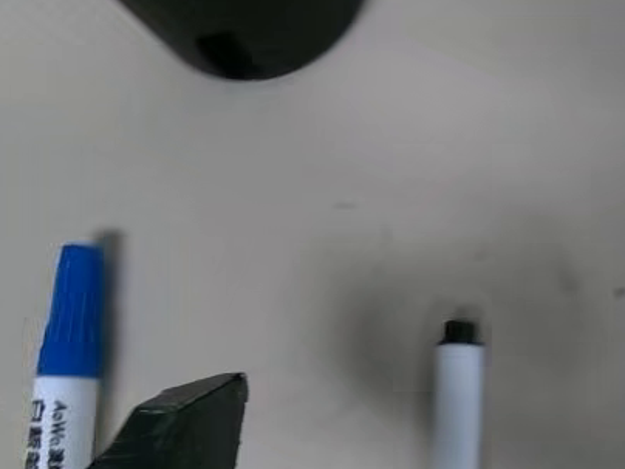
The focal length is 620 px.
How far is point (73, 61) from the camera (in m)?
0.166
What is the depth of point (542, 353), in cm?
13.6
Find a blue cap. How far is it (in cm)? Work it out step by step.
Position in the image: (71, 352)
Opposite edges: (69, 374), (74, 244)
Size in pixels = sqrt((74 - 69)^2 + (374 - 244)^2) = 130 px
Physical size ≈ 3.1 cm
Distance = focal length * physical size / size in pixels = 620 * 3.1 / 130 = 14.8 cm
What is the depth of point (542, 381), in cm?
13.5
